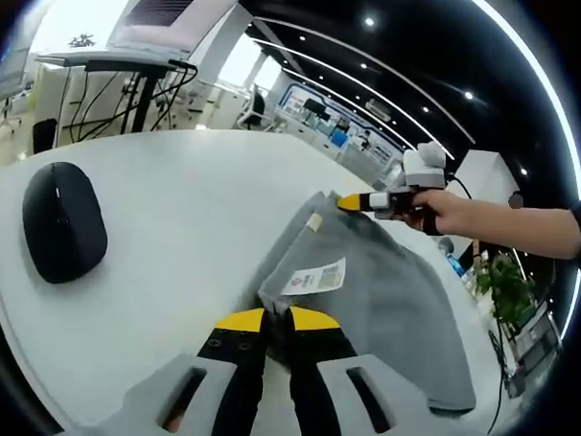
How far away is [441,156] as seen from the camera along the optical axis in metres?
0.233

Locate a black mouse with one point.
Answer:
(64, 221)

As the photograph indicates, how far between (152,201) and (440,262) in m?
0.909

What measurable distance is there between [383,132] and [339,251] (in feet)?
22.303

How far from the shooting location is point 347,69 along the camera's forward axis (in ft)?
13.436

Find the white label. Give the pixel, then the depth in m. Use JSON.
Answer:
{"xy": [314, 277], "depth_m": 0.145}

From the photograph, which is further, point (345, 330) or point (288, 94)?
point (288, 94)

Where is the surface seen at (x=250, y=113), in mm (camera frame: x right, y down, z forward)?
(-435, -1157, 2015)

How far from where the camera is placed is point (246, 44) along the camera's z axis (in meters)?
3.806

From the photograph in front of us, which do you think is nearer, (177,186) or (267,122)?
(177,186)

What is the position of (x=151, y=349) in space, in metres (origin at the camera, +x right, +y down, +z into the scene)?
(-0.072, 0.069, 0.070)

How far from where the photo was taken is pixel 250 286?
0.471ft

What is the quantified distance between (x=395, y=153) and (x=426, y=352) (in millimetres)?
6772

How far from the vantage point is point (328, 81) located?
545.8 centimetres

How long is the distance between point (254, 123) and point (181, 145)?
7.171 ft

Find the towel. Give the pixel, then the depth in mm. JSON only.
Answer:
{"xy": [388, 290], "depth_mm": 218}

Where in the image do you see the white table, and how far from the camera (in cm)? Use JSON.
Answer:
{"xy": [197, 214], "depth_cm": 17.3}

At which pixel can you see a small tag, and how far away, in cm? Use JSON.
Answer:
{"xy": [315, 222], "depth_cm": 25.7}

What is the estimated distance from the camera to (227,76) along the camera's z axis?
4138mm

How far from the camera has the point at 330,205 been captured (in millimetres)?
334

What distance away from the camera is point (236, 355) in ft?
0.208

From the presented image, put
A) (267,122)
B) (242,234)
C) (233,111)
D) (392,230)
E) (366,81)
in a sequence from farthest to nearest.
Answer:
(366,81) > (233,111) > (267,122) > (392,230) > (242,234)
